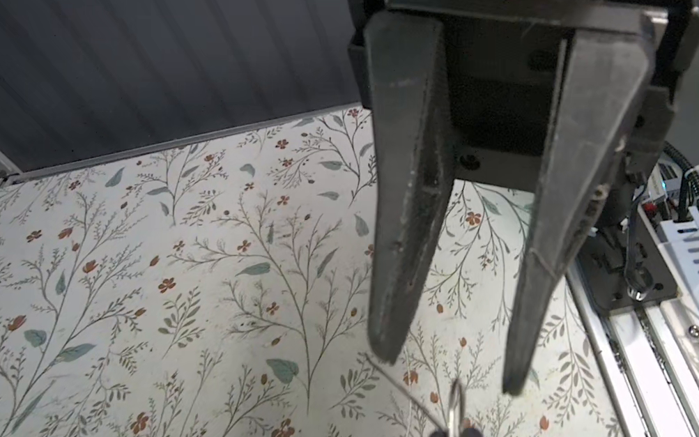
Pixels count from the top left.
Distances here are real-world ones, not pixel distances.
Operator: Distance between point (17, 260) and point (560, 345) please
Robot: around 59.1 cm
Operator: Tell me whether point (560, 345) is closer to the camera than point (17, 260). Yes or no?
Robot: yes
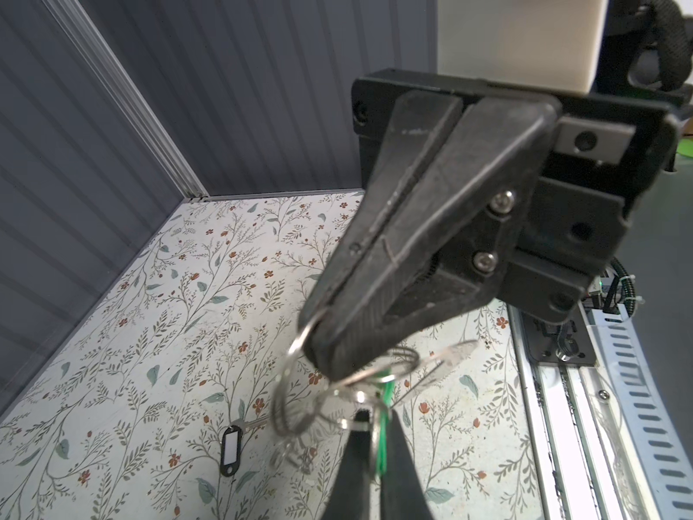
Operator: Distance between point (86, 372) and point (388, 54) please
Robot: around 67.9 cm
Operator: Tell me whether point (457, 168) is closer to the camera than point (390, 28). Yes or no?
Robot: yes
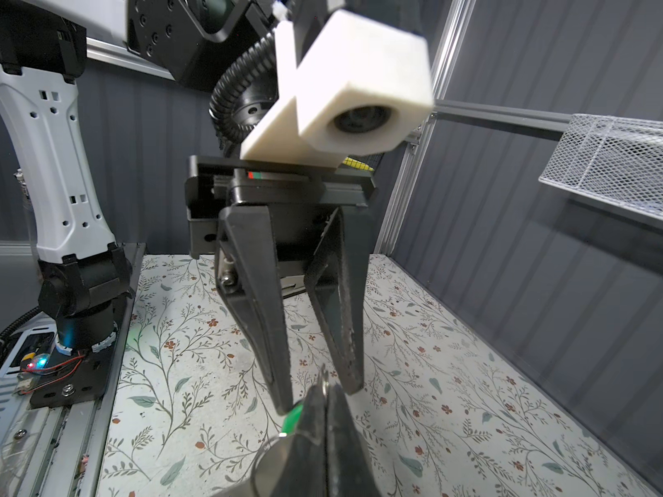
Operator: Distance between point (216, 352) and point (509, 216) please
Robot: around 67.8 cm
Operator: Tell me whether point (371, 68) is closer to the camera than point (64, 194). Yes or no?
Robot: yes
